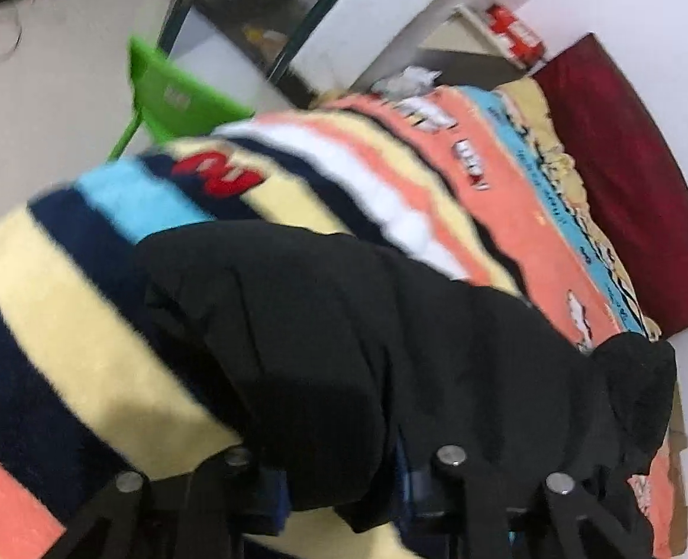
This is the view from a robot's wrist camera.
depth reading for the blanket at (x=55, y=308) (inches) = 5
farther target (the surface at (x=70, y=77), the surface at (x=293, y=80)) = surface at (x=293, y=80)
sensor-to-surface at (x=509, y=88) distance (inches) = 46
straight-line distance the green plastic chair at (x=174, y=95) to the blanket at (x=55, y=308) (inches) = 16
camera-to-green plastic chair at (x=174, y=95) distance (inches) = 17
